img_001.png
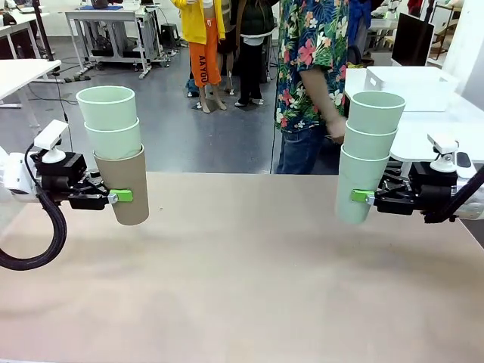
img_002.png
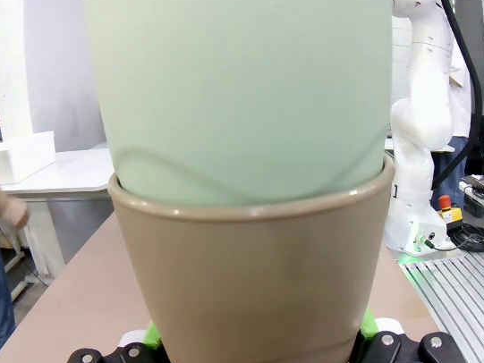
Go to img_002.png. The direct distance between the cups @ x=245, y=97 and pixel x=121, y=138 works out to 28 mm.
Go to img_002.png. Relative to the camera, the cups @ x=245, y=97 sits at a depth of 54 mm.
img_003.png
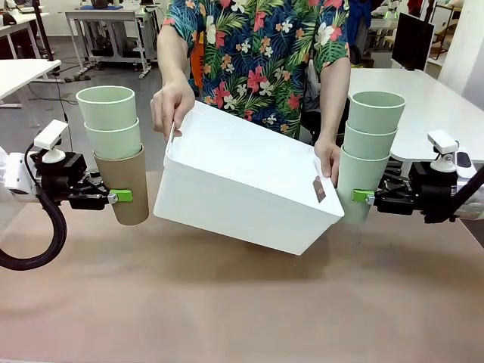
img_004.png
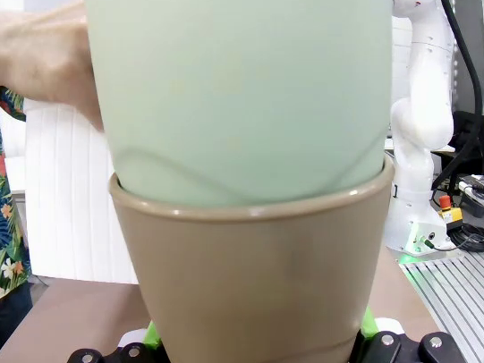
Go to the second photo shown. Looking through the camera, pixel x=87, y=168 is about 1223 mm away.
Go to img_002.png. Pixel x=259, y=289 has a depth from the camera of 65 mm.
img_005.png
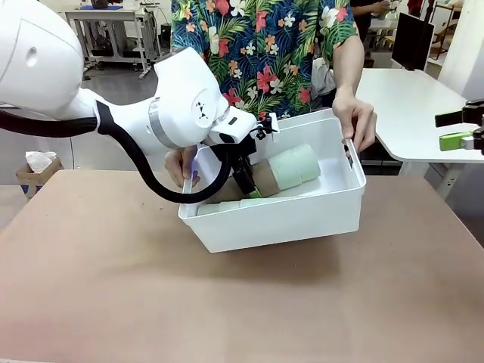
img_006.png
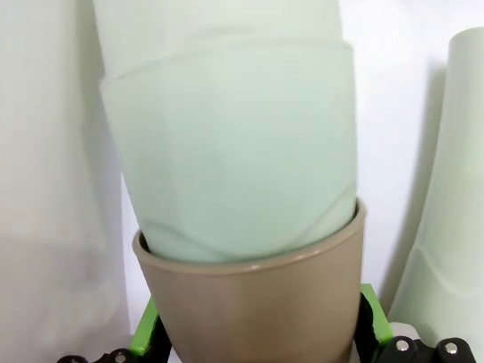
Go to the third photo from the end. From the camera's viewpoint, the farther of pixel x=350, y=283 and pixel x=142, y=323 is pixel x=142, y=323.
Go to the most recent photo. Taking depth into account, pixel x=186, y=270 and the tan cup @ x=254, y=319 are 22 mm apart.
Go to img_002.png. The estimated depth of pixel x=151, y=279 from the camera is 73 mm.
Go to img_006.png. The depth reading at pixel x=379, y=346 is 89 mm.
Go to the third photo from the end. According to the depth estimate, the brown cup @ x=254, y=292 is 69 mm from the camera.
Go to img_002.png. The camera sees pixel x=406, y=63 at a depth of 3237 mm.
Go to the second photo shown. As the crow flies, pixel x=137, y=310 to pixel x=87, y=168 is 962 mm.
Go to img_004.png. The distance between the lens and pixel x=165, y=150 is 64 mm.
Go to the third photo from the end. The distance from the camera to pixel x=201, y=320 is 74 mm.
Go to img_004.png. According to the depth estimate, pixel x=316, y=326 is 77 mm from the camera.
